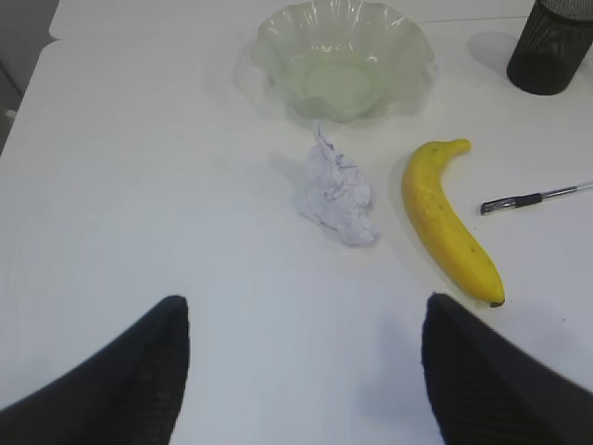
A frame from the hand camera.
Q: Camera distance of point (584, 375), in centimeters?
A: 38.0
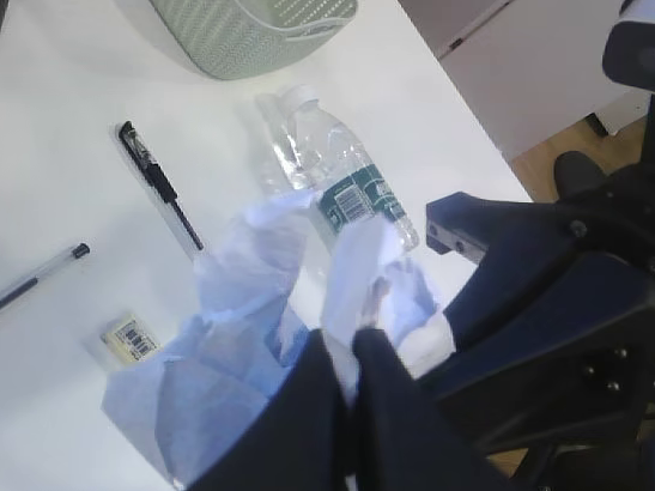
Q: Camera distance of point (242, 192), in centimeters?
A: 48.1
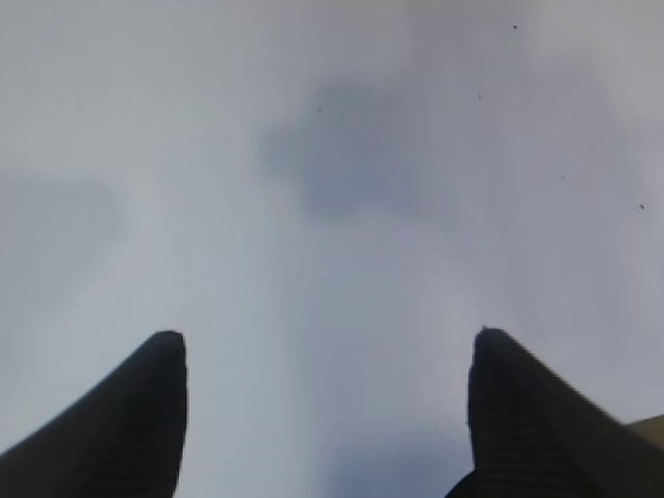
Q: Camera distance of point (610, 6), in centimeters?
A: 32.4
